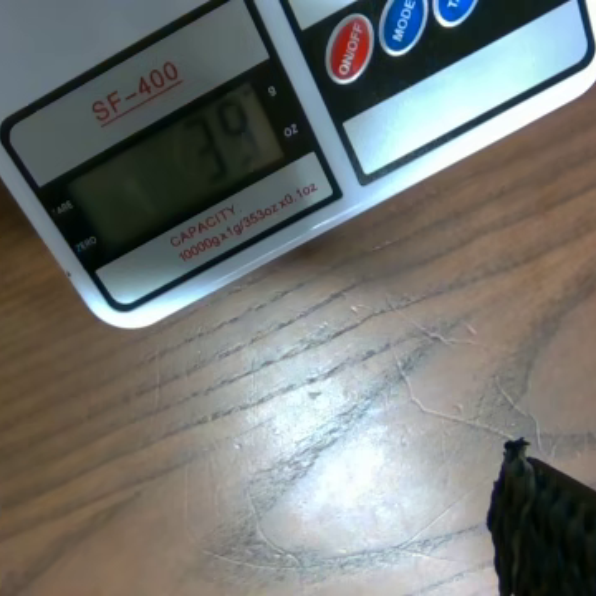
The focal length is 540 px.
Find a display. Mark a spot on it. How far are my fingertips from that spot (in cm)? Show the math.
Where the fingertips would meet: at (238, 488), depth ≈ 9.5 cm
Display: at (153, 184), depth ≈ 13.6 cm
Forward = object depth - fingertip depth = 13.6 - 9.5 = 4.1 cm
Right of the fingertips ≈ -2.2 cm
Down from the fingertips ≈ -6.2 cm
Distance = sqrt(forward^2 + right^2 + down^2) = sqrt(4.1^2 + (-2.2)^2 + (-6.2)^2) = 7.8 cm
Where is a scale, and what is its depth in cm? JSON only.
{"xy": [197, 126], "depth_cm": 13.2}
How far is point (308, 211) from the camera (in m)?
0.141
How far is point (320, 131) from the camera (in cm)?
13.5
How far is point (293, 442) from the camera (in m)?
0.175
